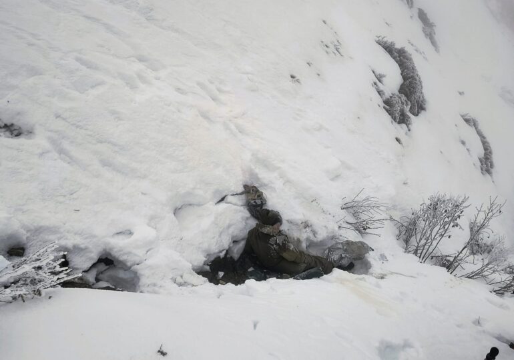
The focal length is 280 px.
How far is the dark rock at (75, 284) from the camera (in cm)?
259.2
